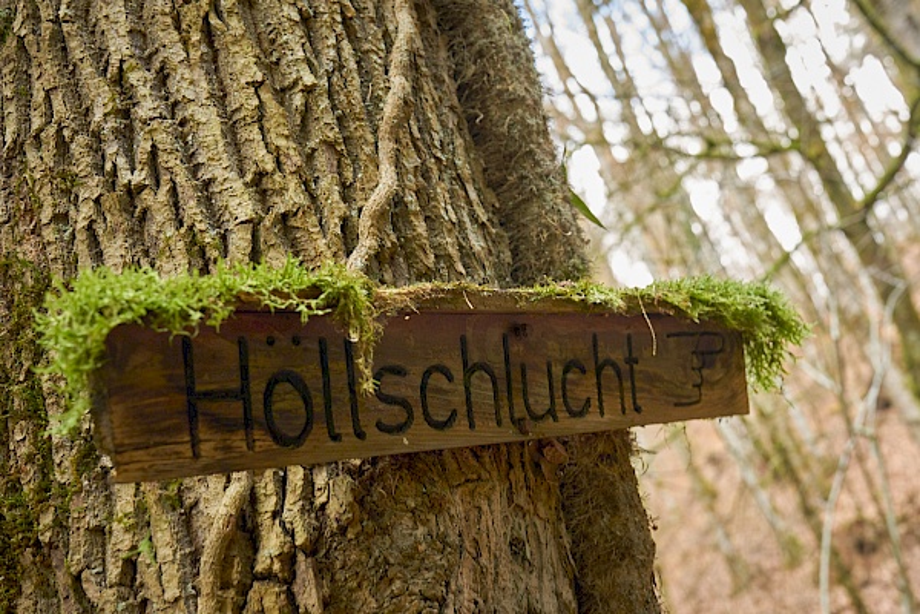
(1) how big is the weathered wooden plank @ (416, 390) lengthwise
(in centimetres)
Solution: around 49.9 centimeters
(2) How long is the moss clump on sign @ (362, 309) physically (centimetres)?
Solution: About 53.8 centimeters.
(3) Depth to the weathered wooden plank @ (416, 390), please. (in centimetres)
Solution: 85.8 centimeters, roughly.
